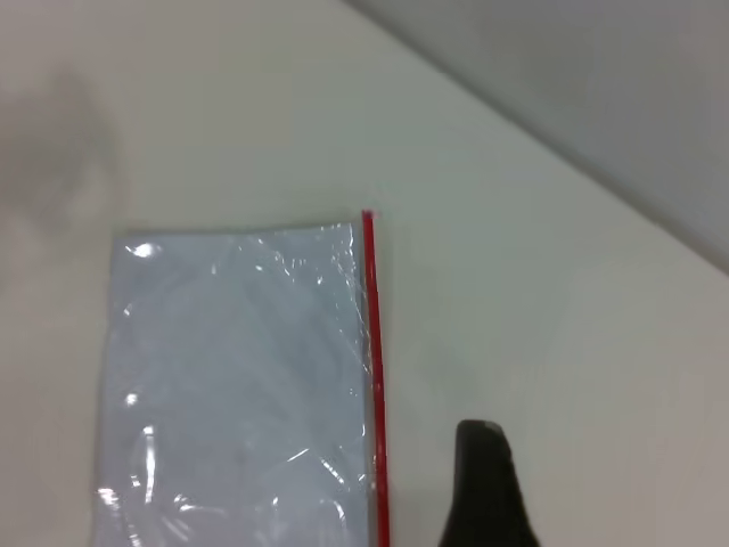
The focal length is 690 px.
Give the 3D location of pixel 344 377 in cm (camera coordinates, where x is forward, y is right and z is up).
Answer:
(59.4, -1.2, -8.5)

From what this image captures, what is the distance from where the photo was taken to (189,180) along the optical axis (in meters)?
0.649

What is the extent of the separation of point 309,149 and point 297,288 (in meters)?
0.141

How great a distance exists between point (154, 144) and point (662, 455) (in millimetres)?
530

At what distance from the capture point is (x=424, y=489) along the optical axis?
569mm

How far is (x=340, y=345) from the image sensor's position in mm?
603

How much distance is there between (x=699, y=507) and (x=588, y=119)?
343mm

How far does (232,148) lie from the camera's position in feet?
2.171

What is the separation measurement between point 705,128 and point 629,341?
0.617 feet

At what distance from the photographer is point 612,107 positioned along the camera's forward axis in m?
0.596

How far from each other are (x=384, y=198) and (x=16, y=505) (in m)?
0.403

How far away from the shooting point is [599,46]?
1.828ft

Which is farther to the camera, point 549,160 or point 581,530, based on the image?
point 549,160

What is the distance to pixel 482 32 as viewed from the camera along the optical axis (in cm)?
63.7

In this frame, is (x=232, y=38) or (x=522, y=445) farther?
(x=232, y=38)

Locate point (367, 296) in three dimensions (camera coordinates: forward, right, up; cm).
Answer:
(61.7, 0.8, -1.6)

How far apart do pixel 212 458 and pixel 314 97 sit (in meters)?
0.353

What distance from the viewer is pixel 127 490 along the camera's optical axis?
0.561 meters

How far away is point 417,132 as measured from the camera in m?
0.674

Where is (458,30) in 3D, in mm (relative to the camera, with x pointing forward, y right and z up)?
(658, 94, 235)
